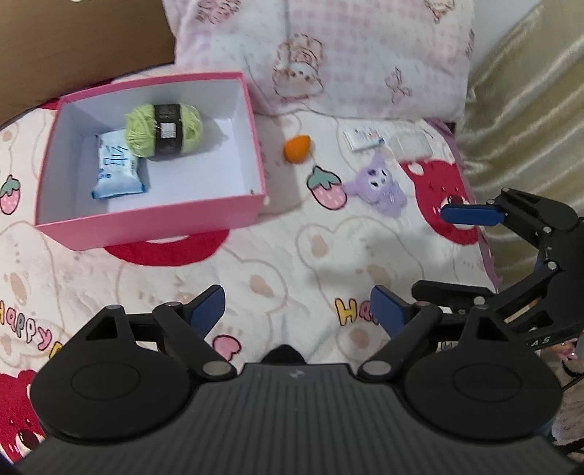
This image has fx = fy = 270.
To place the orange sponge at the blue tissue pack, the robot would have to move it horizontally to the left in the image.
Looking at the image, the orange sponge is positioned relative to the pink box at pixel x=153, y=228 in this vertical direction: up.
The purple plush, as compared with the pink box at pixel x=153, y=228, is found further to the right in the image.
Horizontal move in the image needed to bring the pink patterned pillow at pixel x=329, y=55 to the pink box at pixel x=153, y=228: left.
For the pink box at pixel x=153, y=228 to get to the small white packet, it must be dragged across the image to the right.
